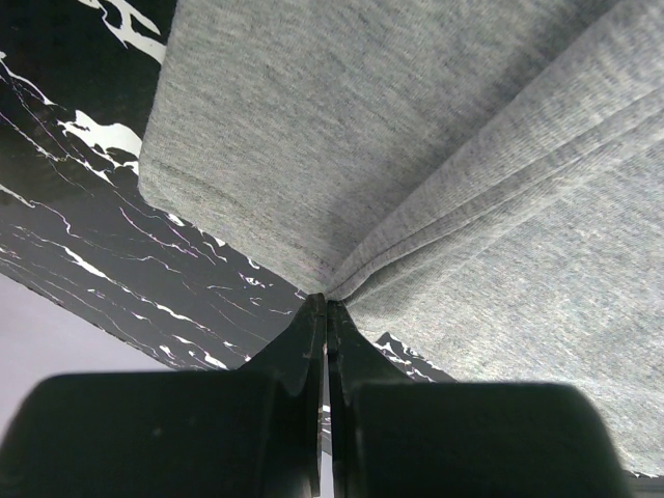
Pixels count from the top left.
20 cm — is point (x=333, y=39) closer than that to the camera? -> yes
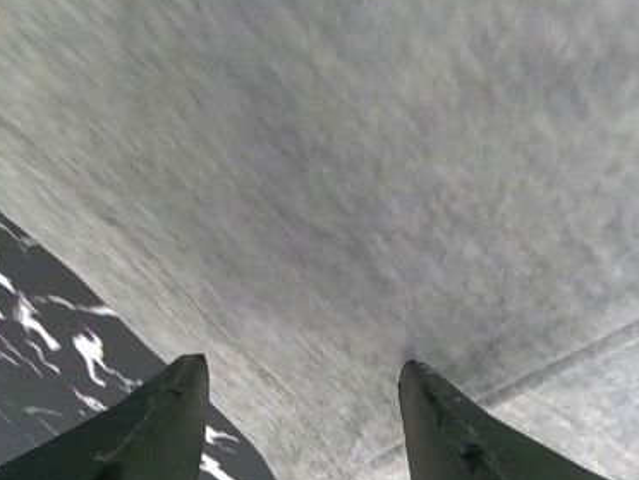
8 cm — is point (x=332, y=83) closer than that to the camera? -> no
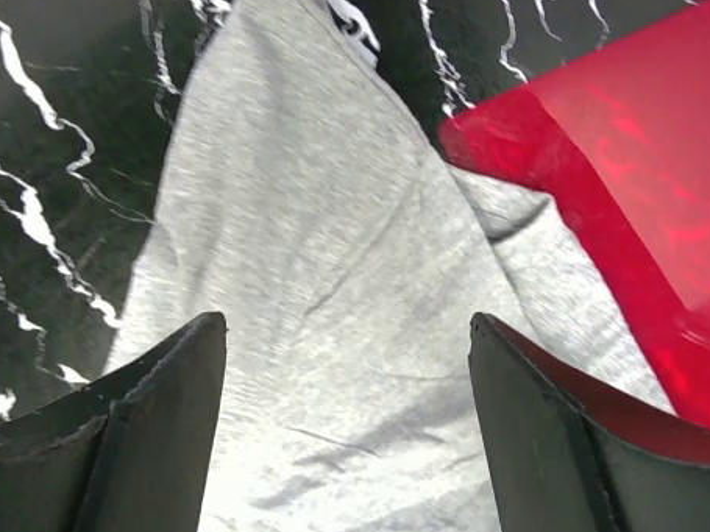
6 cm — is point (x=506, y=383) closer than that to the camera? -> no
